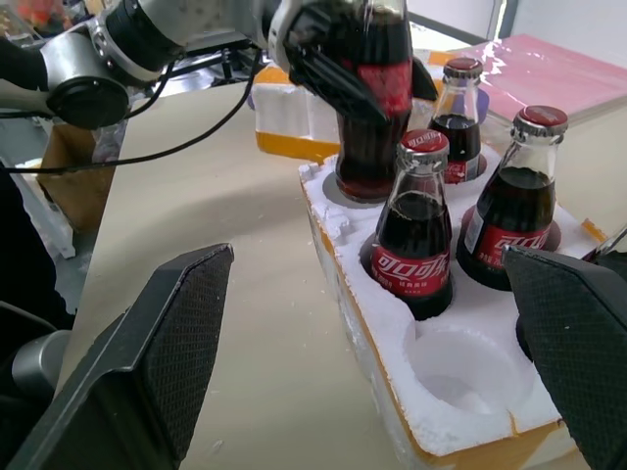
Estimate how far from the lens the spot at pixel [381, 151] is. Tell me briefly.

0.284 m.

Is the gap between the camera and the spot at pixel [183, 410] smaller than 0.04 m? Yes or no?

no

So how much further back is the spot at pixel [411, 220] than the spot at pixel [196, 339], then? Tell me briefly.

By about 0.151 m.

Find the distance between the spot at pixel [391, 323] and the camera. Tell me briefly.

It's roughly 0.227 m from the lens.

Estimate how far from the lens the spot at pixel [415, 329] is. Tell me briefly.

0.245 m from the camera.

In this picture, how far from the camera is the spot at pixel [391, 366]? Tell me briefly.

I'd say 0.210 m.

